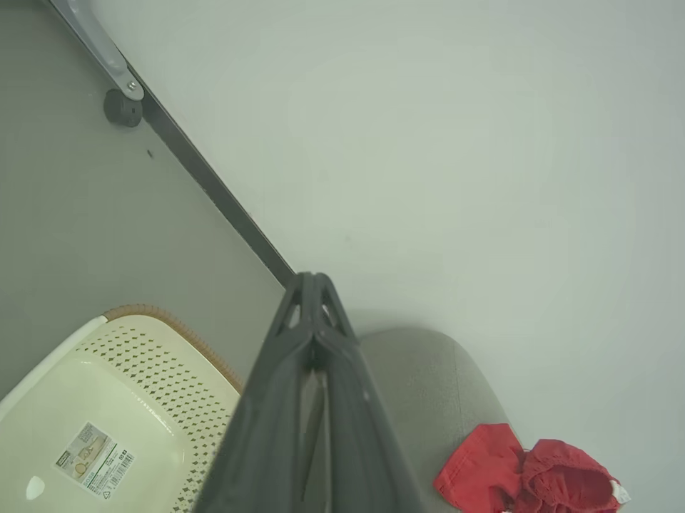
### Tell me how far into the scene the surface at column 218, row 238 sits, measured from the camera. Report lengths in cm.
Around 69.1 cm.

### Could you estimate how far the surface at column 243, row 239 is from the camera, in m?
Around 0.756 m.

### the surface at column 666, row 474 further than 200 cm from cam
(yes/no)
No.

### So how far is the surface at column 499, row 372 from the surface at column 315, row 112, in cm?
Around 73.5 cm.

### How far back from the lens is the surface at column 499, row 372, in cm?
Around 86.8 cm.

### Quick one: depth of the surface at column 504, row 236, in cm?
Around 66.3 cm.

